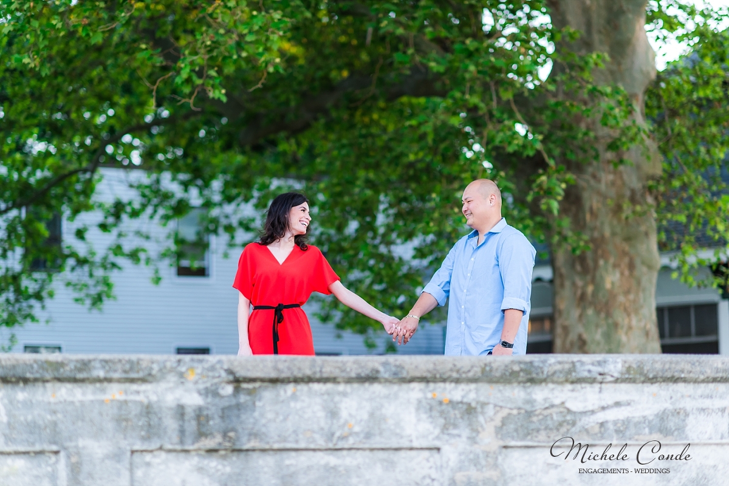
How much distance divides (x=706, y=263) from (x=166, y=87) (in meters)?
7.91

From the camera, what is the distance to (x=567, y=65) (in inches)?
757

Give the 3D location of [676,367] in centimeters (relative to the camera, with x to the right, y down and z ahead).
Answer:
(143, 57, 780)

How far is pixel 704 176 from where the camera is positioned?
100 feet

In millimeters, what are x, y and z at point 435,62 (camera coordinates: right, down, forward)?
(752, -1897, 17922)

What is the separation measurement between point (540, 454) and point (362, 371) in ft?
3.12

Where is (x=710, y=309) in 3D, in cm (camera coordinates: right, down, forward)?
(590, 113, 2903)

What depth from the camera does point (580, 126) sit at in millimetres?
20094

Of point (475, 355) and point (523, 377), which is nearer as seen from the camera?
point (523, 377)

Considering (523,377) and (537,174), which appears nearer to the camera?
(523,377)

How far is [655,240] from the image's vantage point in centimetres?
2006

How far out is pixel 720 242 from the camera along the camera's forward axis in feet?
83.7

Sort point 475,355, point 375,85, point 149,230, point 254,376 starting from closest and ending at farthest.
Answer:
point 254,376, point 475,355, point 375,85, point 149,230

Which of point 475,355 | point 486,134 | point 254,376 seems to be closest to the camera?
point 254,376

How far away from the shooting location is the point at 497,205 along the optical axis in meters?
10.1

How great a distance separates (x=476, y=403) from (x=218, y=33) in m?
9.70

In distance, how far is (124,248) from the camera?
42.7 metres

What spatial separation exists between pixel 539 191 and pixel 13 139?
935 centimetres

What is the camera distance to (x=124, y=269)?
42.7m

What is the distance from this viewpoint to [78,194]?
27.6 metres

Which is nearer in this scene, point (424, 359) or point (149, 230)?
point (424, 359)

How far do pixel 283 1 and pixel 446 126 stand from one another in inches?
99.9

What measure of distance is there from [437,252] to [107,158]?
257 inches
